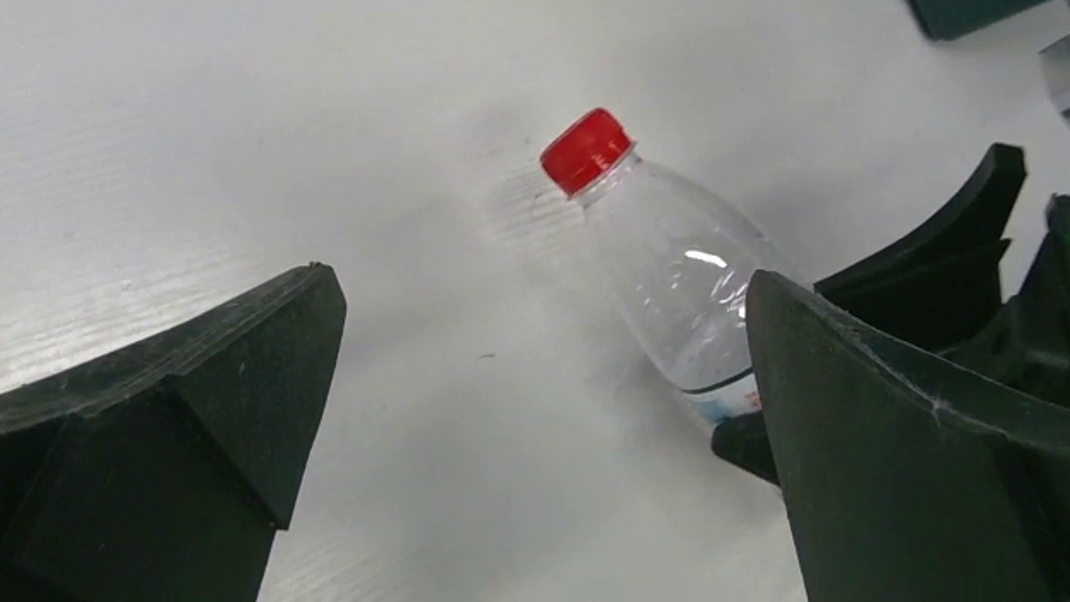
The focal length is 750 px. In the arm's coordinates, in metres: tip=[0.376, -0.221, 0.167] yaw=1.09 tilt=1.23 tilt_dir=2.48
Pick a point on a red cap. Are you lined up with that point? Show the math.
Red cap: at (592, 146)
Spot straight below the gripper: (365, 349)
Offset right in the image ≈ 0.058 m
Offset up in the image ≈ 0.068 m
Image right, in the arm's axes = (cos(yaw), sin(yaw)) = (cos(1.09), sin(1.09)) = (0.462, 0.887)
Image up, in the arm's axes = (-sin(yaw), cos(yaw)) = (-0.887, 0.462)
Move = offset right × image right + offset up × image up = 0.058 × (0.462, 0.887) + 0.068 × (-0.887, 0.462) = (-0.034, 0.083) m
Target = tip + move = (0.376, -0.221) + (-0.034, 0.083) = (0.342, -0.138) m
Length of the move = √((-0.034)² + 0.083²) = 0.090 m
Lined up (within 0.02 m)? 0.090 ≥ 0.02, so no
